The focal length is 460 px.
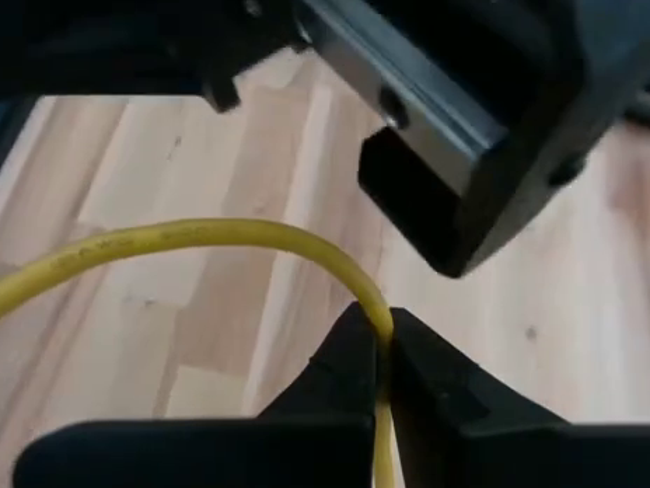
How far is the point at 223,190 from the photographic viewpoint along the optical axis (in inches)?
13.22

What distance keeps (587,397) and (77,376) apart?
372 millimetres

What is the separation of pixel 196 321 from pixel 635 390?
0.362 metres

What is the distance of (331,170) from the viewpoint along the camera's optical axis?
0.367 m

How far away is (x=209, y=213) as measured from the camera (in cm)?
32.8

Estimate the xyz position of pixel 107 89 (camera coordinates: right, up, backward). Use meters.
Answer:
(-0.045, 0.032, -0.094)

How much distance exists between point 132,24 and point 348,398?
0.079m

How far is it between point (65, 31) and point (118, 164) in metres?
0.255

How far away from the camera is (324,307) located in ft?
1.067

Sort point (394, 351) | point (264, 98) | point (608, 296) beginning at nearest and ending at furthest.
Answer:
point (394, 351)
point (264, 98)
point (608, 296)

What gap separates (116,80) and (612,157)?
514 millimetres

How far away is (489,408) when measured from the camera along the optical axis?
0.060 meters

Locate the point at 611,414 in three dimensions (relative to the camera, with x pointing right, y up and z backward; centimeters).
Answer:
(23.3, -13.8, -35.9)

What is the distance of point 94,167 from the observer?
31.6 cm

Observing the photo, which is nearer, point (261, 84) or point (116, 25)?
point (116, 25)

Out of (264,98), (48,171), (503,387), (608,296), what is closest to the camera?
(503,387)

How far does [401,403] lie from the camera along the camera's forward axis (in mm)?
84

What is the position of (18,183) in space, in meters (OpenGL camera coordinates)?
(-0.199, 0.040, -0.299)

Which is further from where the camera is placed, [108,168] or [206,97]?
[108,168]

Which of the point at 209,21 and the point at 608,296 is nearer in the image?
the point at 209,21

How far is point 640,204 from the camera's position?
45.5 centimetres

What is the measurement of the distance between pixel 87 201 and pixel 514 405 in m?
0.311

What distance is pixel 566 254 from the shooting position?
15.92 inches
